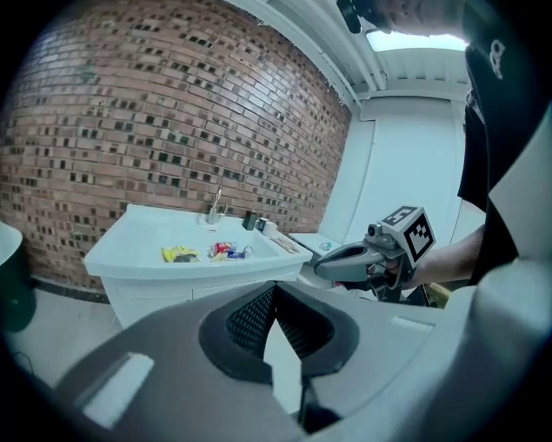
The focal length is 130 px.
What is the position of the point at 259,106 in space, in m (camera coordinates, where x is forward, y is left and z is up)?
(0.737, 0.114, 0.794)

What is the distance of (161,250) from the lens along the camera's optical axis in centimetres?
47.3

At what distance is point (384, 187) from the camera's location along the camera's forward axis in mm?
1162

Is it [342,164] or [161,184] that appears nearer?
[161,184]

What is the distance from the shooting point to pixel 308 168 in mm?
1231

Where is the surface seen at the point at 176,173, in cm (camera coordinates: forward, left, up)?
(61.3, 55.7, 26.7)

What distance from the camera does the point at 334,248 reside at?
4.034 ft

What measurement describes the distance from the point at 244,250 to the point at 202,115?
0.852 m

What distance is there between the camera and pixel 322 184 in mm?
1460

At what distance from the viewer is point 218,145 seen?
698mm

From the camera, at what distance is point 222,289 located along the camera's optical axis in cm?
50.7

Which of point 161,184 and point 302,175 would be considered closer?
point 161,184

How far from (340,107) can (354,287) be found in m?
1.957

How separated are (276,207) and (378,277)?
3.347 feet

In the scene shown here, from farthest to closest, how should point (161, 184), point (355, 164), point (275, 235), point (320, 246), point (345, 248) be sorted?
point (355, 164), point (320, 246), point (275, 235), point (161, 184), point (345, 248)

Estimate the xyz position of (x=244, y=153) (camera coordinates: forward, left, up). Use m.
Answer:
(0.815, 0.210, 0.455)

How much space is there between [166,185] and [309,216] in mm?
1376

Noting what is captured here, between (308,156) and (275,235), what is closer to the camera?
(275,235)

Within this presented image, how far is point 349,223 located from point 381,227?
1.430 meters

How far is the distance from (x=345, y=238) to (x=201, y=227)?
58.21 inches

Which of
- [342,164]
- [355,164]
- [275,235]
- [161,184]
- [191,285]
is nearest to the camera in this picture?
[191,285]

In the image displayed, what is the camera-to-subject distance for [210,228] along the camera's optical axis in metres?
0.748

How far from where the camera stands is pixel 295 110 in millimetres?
910
